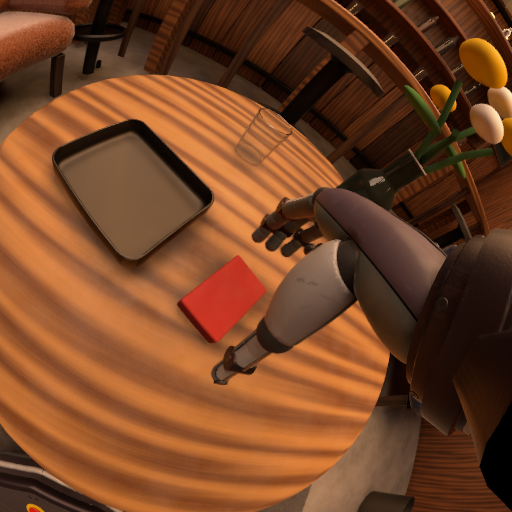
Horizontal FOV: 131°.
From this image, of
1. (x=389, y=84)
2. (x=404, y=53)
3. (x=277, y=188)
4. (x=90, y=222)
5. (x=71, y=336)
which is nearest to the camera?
(x=71, y=336)

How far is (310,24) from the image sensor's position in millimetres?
1203

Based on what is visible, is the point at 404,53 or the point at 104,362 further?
the point at 404,53

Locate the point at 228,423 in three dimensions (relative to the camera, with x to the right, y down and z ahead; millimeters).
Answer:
(-29, 177, 189)

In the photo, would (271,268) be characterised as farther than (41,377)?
Yes

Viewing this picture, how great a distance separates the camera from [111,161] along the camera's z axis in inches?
8.87

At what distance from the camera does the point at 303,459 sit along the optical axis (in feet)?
0.68

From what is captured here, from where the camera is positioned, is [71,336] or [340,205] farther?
[71,336]

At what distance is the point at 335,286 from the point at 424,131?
8.952ft

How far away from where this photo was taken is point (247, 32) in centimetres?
138.7

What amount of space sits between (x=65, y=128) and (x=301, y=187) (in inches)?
17.23

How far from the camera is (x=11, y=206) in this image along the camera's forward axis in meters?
0.14

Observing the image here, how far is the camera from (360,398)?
30.4 centimetres

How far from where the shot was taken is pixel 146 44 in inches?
49.09

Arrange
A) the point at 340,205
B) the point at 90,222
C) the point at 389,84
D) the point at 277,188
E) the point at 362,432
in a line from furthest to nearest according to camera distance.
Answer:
the point at 389,84 → the point at 362,432 → the point at 277,188 → the point at 90,222 → the point at 340,205

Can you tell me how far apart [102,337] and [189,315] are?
8.9 centimetres

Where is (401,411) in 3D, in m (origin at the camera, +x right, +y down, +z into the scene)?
(1.116, 1.192, 1.164)

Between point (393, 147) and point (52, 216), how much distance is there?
2.75 meters

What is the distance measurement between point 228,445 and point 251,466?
0.04 metres

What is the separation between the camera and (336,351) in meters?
0.31

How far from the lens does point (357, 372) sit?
32.3 centimetres

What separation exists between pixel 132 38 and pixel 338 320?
8.977 ft

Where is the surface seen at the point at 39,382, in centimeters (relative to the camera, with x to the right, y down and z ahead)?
(-19.1, 11.1, 10.7)
